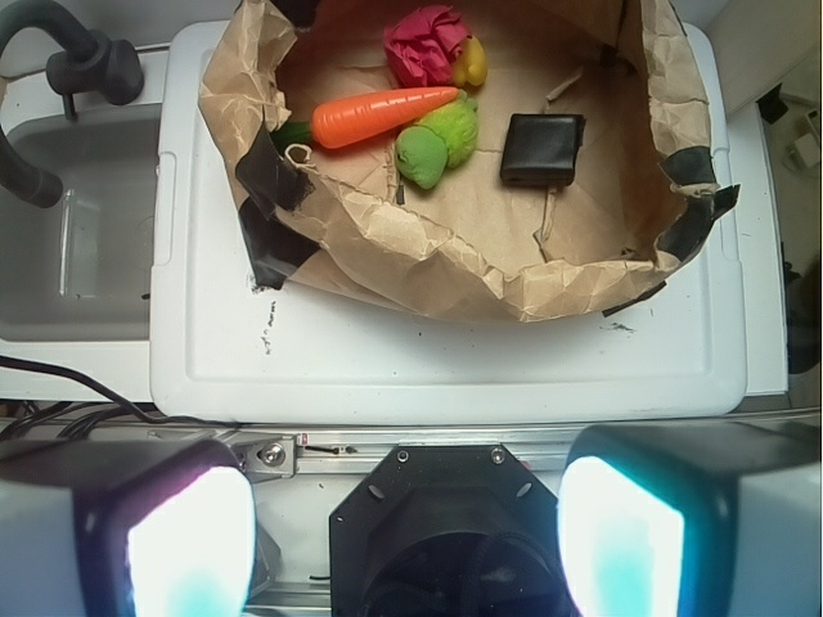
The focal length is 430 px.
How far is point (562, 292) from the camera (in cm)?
18.8
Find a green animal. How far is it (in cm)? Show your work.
Pixel: (441, 140)
Edges: (400, 172), (476, 111)
Span in the image = √((476 - 400)² + (172 - 111)²) = 97 px
Actual span ≈ 6.4 cm
Distance from the camera = focal length · actual span / span in the image = 430 · 6.4 / 97 = 28.4 cm
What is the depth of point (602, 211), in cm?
27.6
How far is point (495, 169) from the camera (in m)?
0.282
